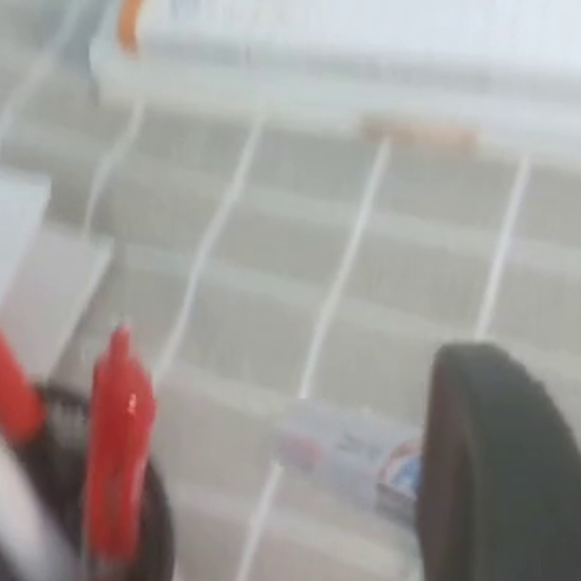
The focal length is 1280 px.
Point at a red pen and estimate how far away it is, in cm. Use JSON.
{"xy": [121, 386], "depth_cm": 29.2}
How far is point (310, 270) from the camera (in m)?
0.44
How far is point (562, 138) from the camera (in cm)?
44.2
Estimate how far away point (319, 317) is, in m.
0.43
